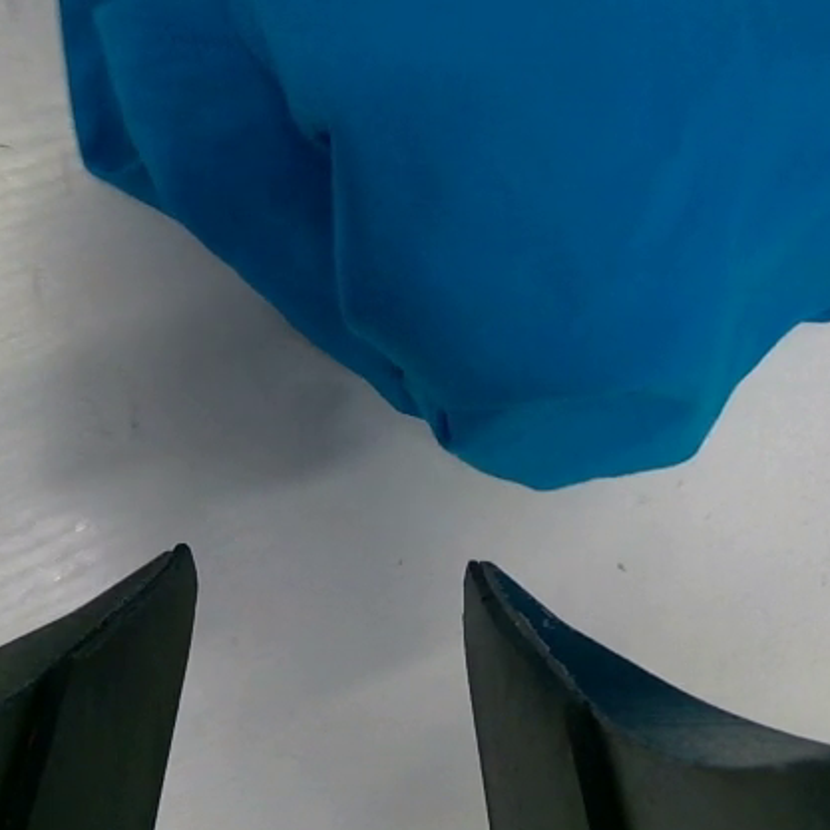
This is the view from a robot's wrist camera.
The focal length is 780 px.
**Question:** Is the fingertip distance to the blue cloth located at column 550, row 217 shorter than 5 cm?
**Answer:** No

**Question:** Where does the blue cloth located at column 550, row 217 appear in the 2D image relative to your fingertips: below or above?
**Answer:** Above

